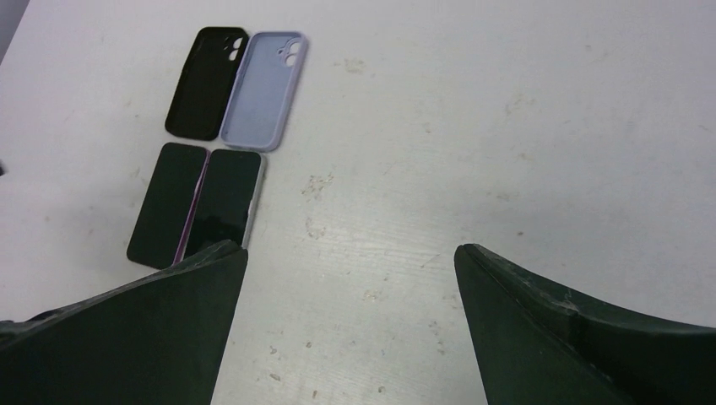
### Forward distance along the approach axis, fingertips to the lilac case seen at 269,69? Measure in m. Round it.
0.32 m

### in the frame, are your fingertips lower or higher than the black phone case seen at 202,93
Lower

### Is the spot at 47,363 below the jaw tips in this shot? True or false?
True

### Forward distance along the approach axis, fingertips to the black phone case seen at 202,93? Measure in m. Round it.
0.31 m

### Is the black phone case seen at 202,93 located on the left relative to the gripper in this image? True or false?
True

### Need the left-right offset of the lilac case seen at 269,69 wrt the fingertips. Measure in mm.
99 mm left

